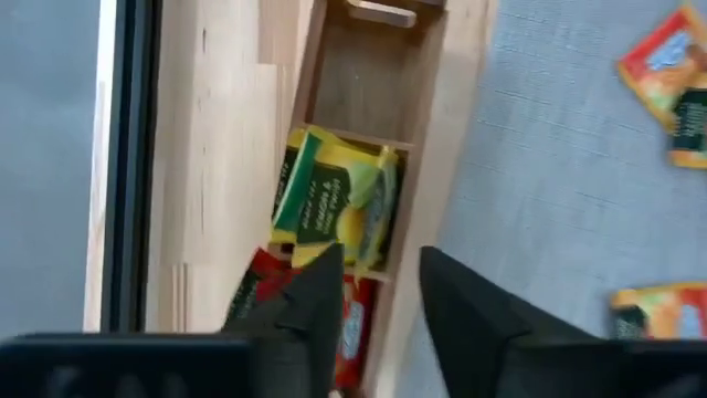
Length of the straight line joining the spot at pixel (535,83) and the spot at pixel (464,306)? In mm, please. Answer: Estimated: 235 millimetres.
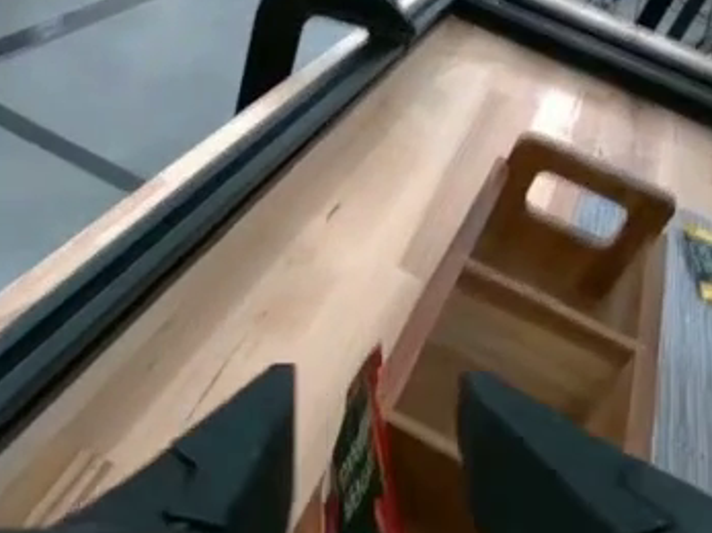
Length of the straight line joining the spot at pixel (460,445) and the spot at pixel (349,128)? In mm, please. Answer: Estimated: 294 millimetres.
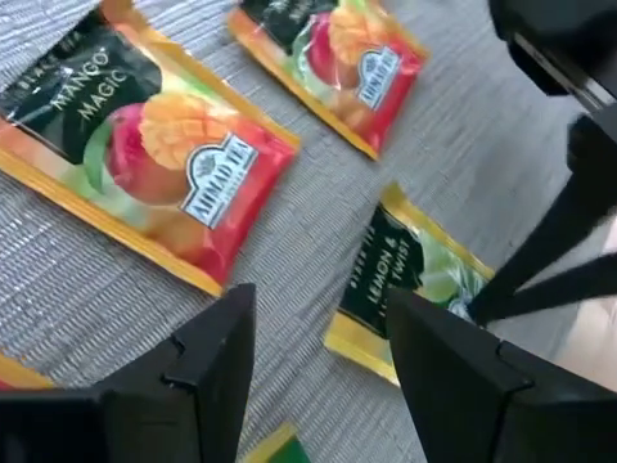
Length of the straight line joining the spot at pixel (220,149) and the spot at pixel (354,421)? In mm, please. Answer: Estimated: 101 millimetres.
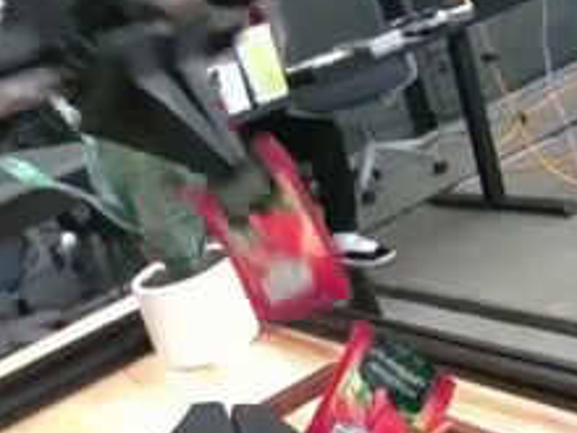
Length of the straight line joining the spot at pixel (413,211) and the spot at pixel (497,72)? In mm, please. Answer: Estimated: 1205 millimetres.
